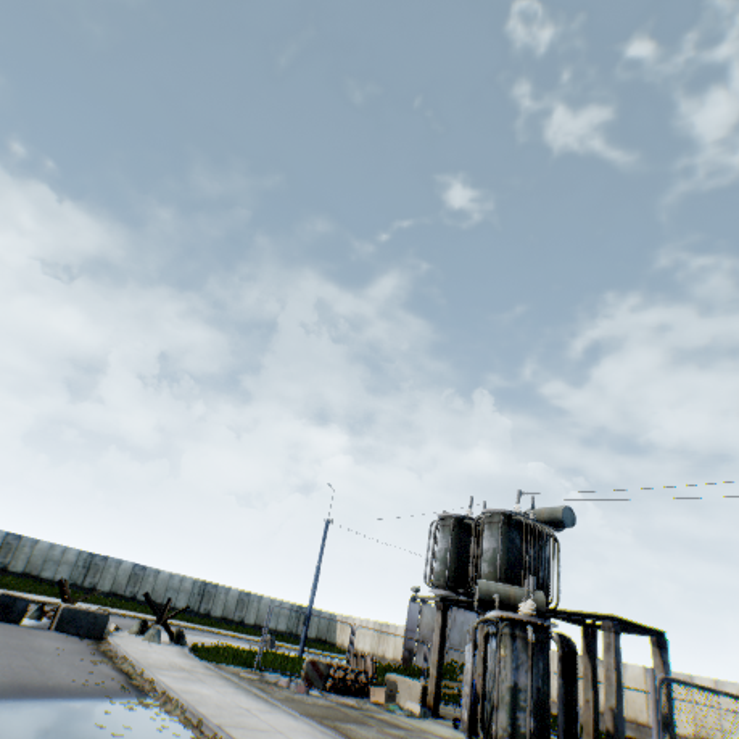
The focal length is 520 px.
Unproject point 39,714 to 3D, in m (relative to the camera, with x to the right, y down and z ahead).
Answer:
(-5.11, 5.35, 7.72)

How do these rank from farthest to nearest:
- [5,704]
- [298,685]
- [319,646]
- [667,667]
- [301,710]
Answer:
[319,646] → [298,685] → [667,667] → [301,710] → [5,704]

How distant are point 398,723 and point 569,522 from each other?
9.38 meters

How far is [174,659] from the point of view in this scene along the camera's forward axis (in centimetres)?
1612

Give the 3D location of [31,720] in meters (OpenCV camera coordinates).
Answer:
(-4.96, 5.17, 7.32)

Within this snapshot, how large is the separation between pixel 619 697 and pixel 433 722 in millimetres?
5730

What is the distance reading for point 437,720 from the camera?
16.8m

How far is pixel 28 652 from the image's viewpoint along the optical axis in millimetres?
12411

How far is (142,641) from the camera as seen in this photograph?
744 inches

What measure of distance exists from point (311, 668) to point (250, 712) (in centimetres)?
750

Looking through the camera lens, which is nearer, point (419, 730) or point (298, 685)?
point (419, 730)

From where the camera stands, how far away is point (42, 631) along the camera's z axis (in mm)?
16681

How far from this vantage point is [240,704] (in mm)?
11328

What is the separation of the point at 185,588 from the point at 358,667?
119 feet

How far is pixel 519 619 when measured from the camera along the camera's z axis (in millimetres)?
11810

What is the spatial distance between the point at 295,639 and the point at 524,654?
46.5 metres

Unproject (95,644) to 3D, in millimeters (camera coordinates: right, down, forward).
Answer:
(-9138, 9219, 16697)

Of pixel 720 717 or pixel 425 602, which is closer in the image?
pixel 720 717

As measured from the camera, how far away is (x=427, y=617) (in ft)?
153

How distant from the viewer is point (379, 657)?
1940 inches

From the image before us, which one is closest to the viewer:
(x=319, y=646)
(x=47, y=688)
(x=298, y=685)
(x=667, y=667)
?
(x=47, y=688)

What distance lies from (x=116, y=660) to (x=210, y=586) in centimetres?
3945

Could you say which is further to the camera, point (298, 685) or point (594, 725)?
point (298, 685)
